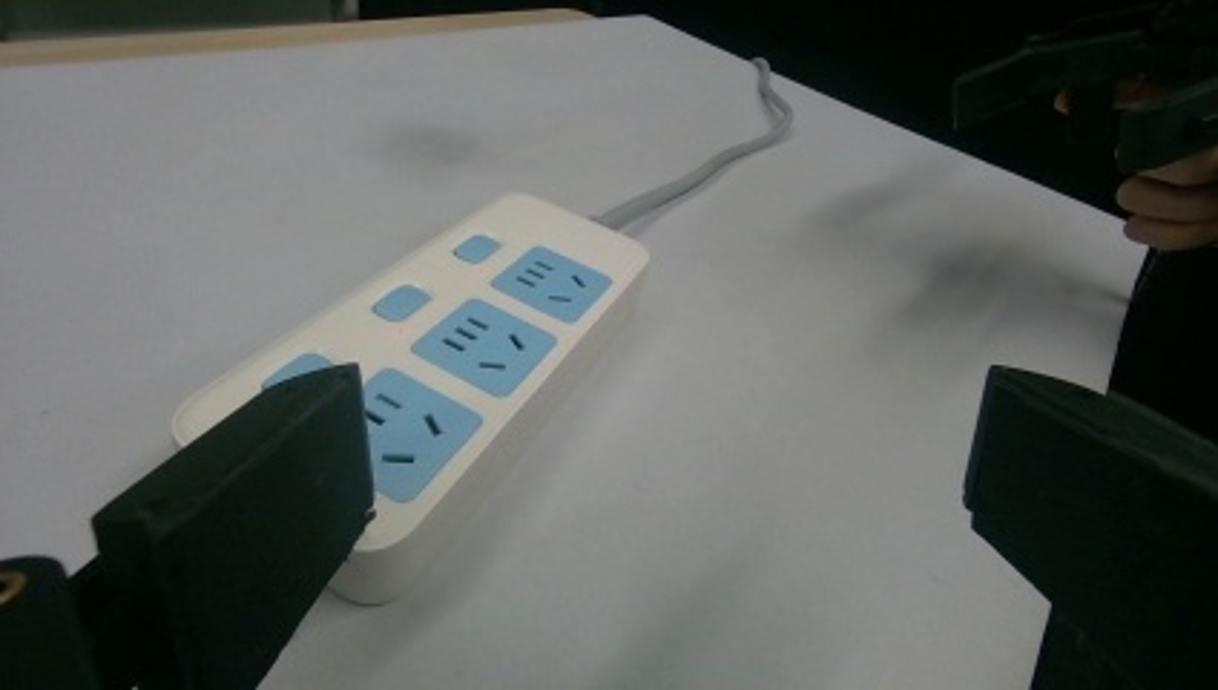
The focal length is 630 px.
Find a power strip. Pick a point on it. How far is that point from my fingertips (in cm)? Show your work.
Where the fingertips would meet: at (662, 386), depth ~ 11.4 cm
Power strip: at (472, 332), depth ~ 20.0 cm
Ahead = object depth - fingertip depth = 20.0 - 11.4 = 8.6 cm
Right of the fingertips ~ -5.3 cm
Down from the fingertips ~ -1.2 cm
Total distance = sqrt(ahead**2 + right**2 + down**2) = sqrt(8.6**2 + (-5.3)**2 + (-1.2)**2) = 10.2 cm
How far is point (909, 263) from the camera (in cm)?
35.3
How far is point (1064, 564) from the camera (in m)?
0.069
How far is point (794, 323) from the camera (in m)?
0.289
